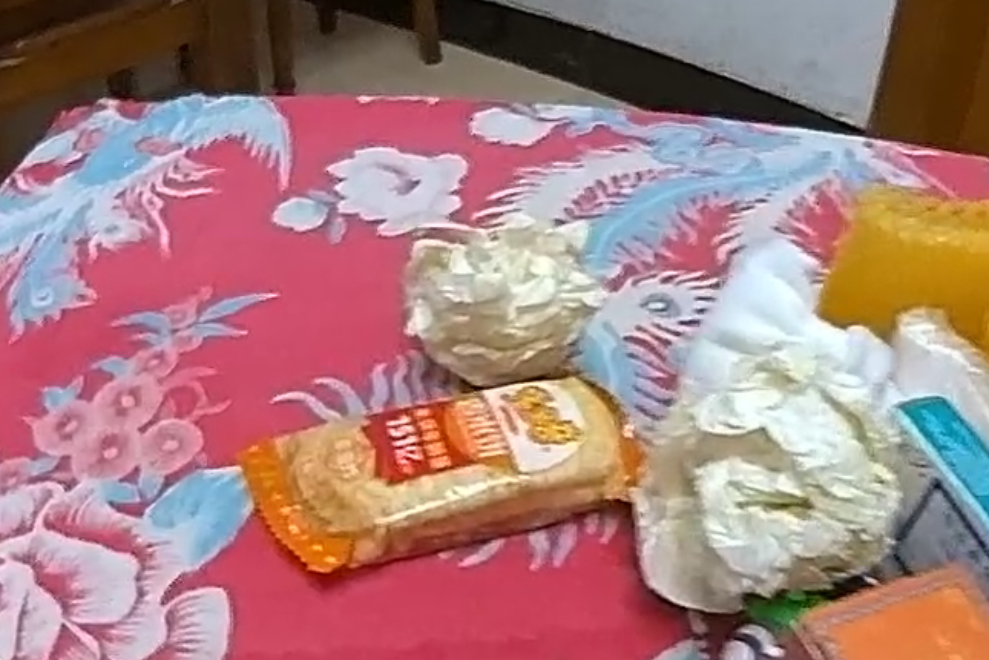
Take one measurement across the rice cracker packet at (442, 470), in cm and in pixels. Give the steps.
Physical size: about 4.0 cm
Edge pixels: (428, 401), (457, 545)
Apparent size = sqrt((457 - 428)^2 + (545 - 401)^2) = 147 px
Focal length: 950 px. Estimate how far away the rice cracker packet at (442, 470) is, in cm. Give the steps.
Depth = focal length * physical size / apparent size = 950 * 4.0 / 147 = 25.9 cm
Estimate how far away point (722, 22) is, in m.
1.544
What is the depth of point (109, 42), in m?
0.993
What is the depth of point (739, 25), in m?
1.523
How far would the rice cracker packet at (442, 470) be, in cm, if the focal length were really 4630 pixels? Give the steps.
Depth = focal length * physical size / apparent size = 4630 * 4.0 / 147 = 126.0 cm
